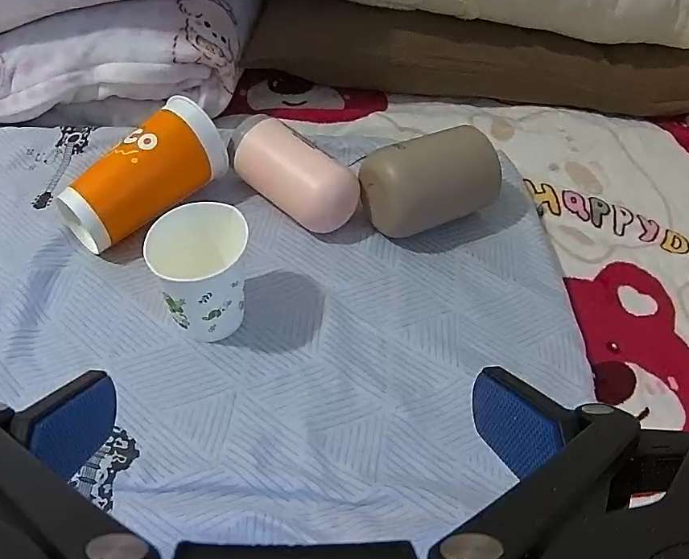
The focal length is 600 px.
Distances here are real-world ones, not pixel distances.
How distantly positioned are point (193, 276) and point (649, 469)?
33.8 cm

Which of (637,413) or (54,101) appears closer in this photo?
(637,413)

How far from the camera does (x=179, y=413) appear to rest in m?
0.379

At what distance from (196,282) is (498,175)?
0.878ft

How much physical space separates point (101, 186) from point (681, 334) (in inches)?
20.26

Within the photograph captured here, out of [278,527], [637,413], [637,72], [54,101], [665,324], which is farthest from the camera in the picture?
[637,72]

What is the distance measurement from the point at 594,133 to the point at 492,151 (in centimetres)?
26.0

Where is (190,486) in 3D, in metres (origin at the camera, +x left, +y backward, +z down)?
(0.092, -0.343, 0.128)

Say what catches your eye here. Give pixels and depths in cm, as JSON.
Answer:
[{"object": "orange cup", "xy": [138, 182], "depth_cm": 44.7}, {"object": "white paper cup", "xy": [203, 279], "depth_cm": 35.9}, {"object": "pale blue cloth", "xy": [299, 408], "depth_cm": 39.0}]

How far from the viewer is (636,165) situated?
626mm

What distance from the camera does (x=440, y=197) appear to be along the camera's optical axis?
466 millimetres

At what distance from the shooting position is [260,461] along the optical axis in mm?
361

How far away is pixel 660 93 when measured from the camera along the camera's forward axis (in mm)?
645

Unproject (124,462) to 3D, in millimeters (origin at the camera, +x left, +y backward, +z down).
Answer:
(136, -346, 117)

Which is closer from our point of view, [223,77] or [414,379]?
[414,379]

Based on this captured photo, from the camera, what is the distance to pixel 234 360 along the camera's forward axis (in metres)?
0.411

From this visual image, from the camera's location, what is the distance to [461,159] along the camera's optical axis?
0.471 m

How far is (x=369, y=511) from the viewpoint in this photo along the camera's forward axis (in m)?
0.344
